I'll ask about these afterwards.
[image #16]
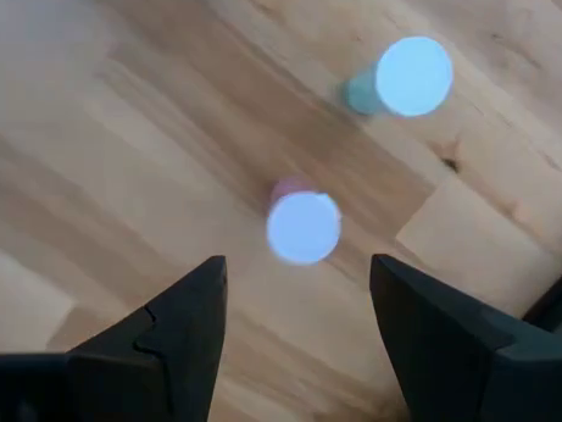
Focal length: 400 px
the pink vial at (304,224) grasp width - 2.7 cm.
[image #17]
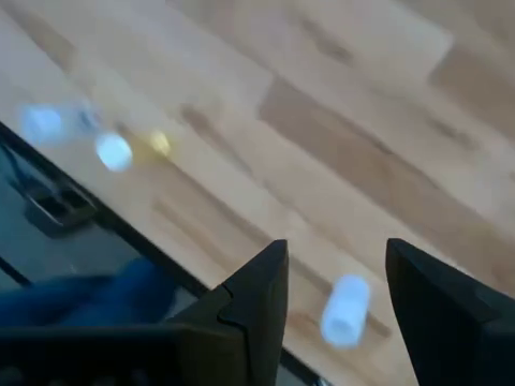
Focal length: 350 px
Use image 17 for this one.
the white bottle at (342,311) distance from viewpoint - 26.5 cm.
